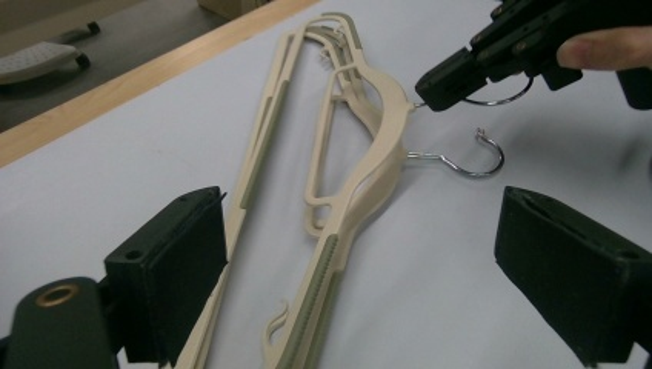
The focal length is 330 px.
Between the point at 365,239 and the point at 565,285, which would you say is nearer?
the point at 565,285

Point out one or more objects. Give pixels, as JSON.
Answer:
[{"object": "metal hook", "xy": [491, 103]}]

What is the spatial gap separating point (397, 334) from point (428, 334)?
18mm

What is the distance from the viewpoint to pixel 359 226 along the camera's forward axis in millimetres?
241

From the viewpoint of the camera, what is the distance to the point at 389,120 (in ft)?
0.830

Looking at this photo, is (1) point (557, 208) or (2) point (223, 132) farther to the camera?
(2) point (223, 132)

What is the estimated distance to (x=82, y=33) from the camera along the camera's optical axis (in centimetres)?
175.1

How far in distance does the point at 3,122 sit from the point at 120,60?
51.9 centimetres

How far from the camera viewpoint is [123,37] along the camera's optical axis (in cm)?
169.6

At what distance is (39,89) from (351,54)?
171.0cm

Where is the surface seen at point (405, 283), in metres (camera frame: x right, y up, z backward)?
(0.050, -0.064, -0.214)

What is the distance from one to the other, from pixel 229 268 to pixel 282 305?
4.6 cm

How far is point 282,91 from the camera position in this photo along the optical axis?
0.340 metres

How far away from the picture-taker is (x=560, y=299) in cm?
7.4

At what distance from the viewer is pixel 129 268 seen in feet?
0.201

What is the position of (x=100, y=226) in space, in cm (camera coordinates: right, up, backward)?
(-17.5, -3.3, -25.6)

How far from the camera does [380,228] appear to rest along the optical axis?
0.240 meters

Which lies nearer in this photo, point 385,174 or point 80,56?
point 385,174
